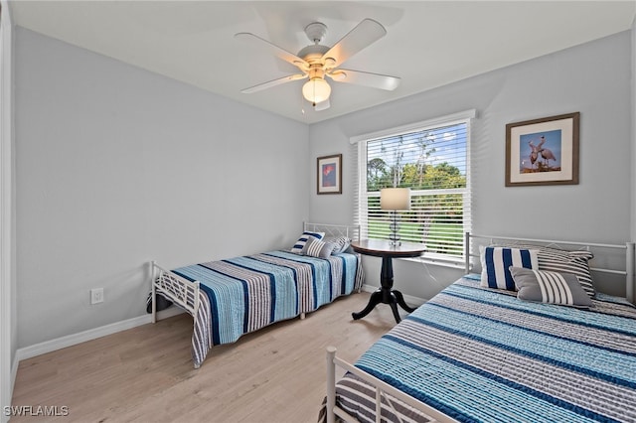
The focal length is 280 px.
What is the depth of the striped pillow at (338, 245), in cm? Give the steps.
Opposite edges: (329, 242), (350, 242)
Actual span ≈ 28.4 cm
Apparent span = 350 - 329 = 21 px
Distance = focal length × actual span / apparent span = 280 × 28.4 / 21 = 378.7 cm
